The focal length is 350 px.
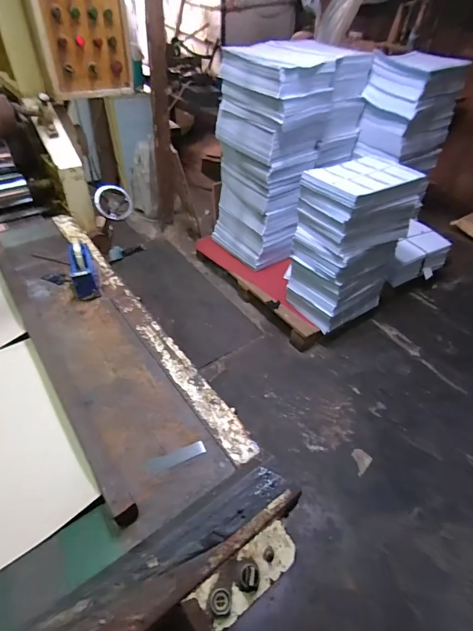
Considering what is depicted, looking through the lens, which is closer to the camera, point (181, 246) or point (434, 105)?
point (434, 105)

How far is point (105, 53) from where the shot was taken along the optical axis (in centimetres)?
116.5

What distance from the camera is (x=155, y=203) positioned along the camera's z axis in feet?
8.917

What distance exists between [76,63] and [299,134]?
41.64 inches

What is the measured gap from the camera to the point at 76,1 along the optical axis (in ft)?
3.439

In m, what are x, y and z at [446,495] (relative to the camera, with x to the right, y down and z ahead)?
(0.843, 0.723, 1.399)

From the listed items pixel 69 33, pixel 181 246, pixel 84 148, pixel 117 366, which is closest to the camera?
pixel 117 366

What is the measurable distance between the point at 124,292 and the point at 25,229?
53.1 cm

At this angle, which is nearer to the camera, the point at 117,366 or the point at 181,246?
the point at 117,366

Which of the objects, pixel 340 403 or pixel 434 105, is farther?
pixel 434 105

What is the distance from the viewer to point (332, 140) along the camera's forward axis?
6.459 feet

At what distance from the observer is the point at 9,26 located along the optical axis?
1074mm

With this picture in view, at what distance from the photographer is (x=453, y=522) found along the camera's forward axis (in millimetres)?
1340

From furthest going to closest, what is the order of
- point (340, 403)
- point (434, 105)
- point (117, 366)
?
point (434, 105) → point (340, 403) → point (117, 366)

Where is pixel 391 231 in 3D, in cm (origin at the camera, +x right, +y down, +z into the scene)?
(73.8, -39.9, 166.6)

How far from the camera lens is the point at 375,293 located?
6.344 ft

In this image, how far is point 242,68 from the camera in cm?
172.7

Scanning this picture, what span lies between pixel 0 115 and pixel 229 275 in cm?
153.4

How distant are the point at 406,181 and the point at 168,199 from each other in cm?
168.5

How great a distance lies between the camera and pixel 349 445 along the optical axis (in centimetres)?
154.1

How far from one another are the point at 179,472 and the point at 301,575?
84.0cm

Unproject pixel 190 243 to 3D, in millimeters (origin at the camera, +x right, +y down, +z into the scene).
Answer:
(-366, -572, 2755)

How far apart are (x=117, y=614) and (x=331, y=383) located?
1494mm
